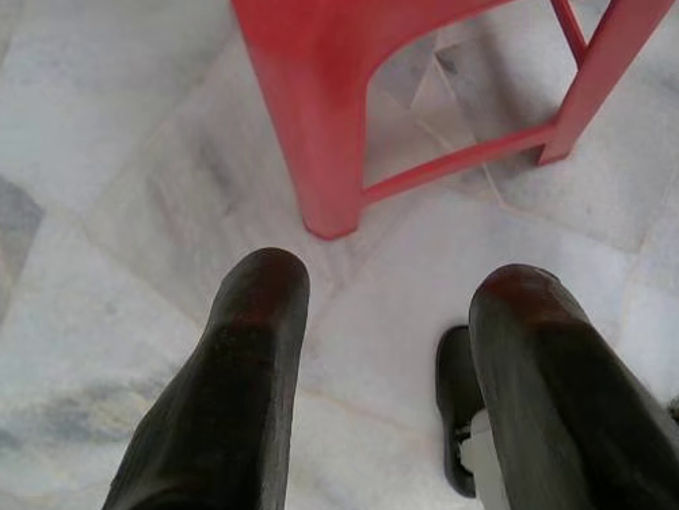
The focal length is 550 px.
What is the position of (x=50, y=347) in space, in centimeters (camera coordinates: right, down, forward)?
(-36.2, 11.6, 68.3)

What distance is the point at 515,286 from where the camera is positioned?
0.295ft

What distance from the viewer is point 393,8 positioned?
0.241 m

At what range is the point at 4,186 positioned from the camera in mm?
708

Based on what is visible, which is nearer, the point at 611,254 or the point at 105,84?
the point at 611,254

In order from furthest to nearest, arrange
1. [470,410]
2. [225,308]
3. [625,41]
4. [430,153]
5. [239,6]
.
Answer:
[430,153] > [470,410] > [625,41] > [239,6] > [225,308]

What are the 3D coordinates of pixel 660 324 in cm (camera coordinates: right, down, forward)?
(37.0, 8.0, 62.0)

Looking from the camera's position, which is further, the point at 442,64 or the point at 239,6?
the point at 442,64

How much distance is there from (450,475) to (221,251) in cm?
37.5

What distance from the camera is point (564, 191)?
0.640 meters

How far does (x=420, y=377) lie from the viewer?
63.3cm

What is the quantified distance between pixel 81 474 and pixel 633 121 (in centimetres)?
79.1

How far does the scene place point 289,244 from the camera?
26.06 inches

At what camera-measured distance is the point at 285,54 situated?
256mm

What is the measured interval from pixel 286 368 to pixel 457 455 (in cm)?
57.0

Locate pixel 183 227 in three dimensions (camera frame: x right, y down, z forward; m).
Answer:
(-0.194, -0.034, 0.678)

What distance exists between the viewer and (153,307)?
2.210 feet

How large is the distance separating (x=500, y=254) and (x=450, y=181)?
105mm

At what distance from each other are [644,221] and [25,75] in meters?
0.796

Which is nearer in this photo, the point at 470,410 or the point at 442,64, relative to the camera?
the point at 470,410

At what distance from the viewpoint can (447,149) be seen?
2.153 ft

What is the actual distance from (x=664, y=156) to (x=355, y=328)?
41.7 centimetres

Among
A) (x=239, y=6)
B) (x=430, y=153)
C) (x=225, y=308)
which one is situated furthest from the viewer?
(x=430, y=153)
